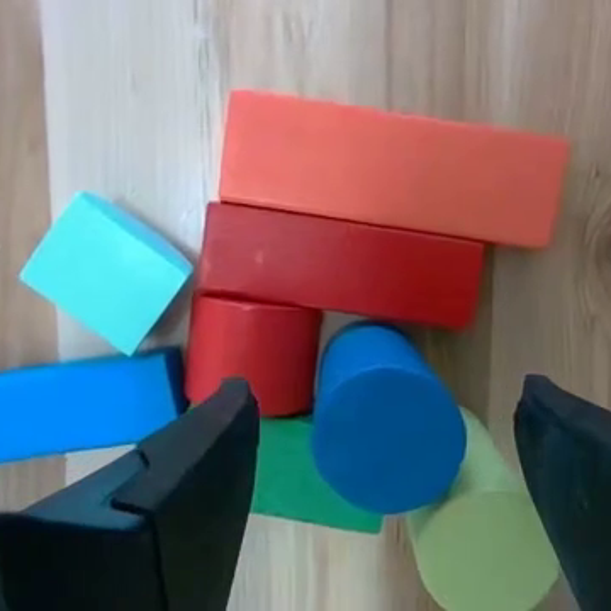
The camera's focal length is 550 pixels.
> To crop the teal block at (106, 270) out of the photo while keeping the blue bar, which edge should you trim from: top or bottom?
top
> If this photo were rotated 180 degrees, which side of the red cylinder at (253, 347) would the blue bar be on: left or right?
right
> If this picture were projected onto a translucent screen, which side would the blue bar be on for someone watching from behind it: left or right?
right
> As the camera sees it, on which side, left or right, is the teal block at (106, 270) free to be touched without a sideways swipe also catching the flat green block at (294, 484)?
left
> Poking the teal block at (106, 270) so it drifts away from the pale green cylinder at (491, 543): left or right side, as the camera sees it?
right
